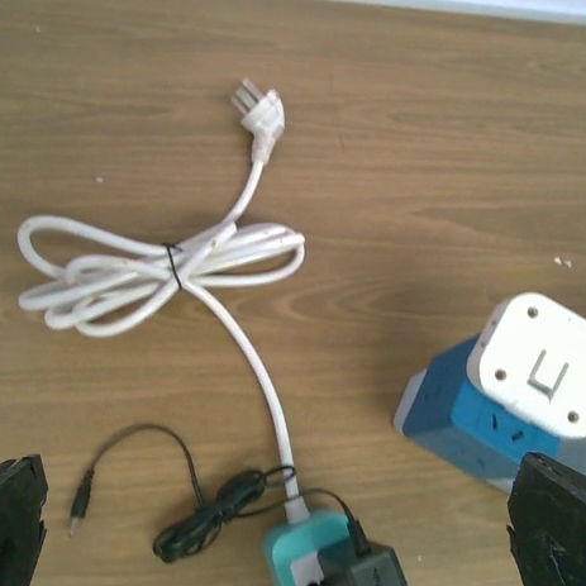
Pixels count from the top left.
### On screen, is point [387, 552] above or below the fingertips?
Below.

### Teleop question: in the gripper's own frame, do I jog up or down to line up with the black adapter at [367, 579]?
Down.

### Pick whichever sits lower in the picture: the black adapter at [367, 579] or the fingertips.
The black adapter at [367, 579].

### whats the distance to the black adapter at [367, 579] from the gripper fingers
15.6 cm.

